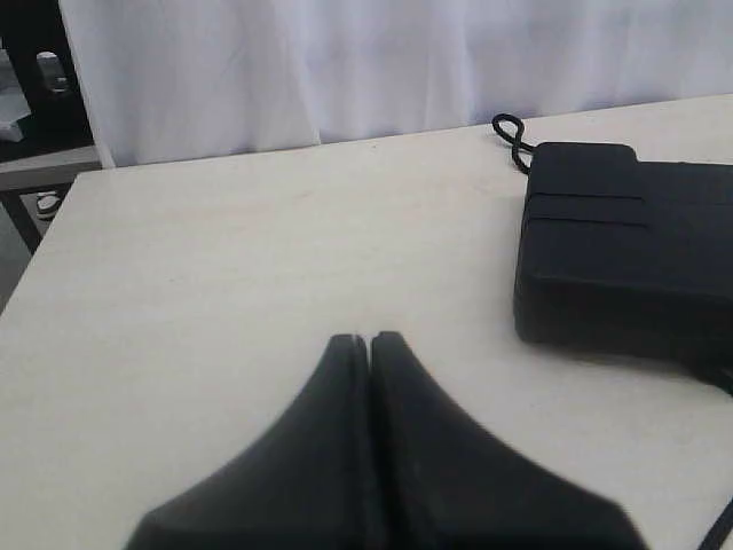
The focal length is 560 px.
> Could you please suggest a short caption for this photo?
Gripper above a pale tabletop
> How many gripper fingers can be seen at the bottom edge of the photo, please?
Two fingers
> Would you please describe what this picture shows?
A dark two-fingered gripper reaches over a light-coloured table with a black boxy object on the right and a white curtain behind it.
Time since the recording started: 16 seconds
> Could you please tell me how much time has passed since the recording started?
16 seconds have passed since the recording started.
> the depth at the case at pixel 630,258? Measure in cm. Leave out the unit.
34.7
